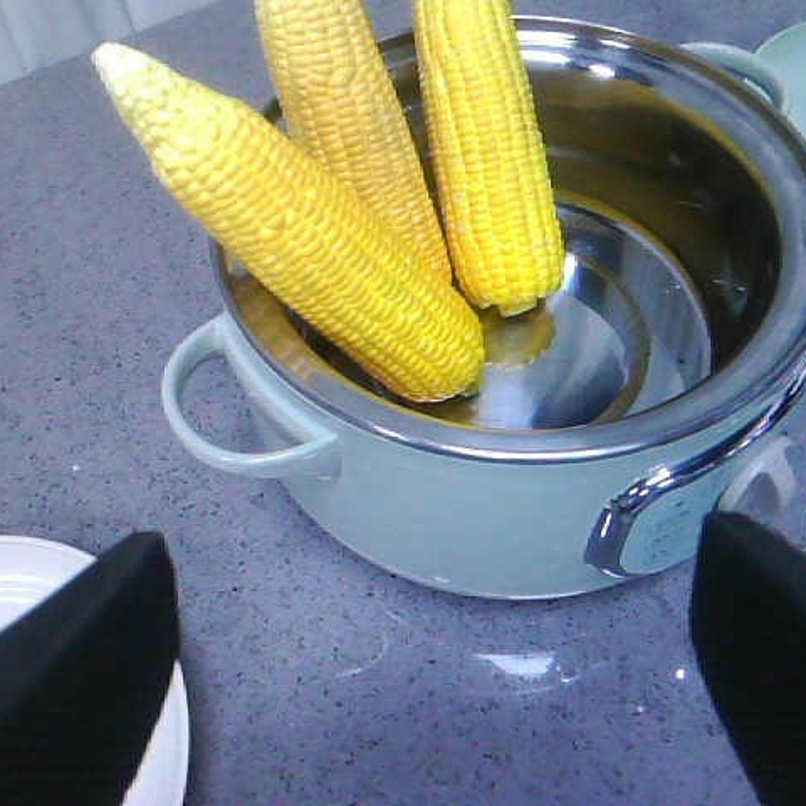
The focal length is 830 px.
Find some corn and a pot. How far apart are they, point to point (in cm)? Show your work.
Corn: pixel (277, 210), depth: about 27.7 cm
Pot: pixel (565, 482), depth: about 26.8 cm
Offset across the image: about 13.0 cm
Depth offset = 27.7 - 26.8 = 0.9 cm
Distance = sqrt(offset across the image^2 + depth offset^2) = sqrt(13.0^2 + 0.9^2) = 13.0 cm
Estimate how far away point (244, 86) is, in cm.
59.0
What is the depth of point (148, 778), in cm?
31.7
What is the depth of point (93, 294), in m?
0.48
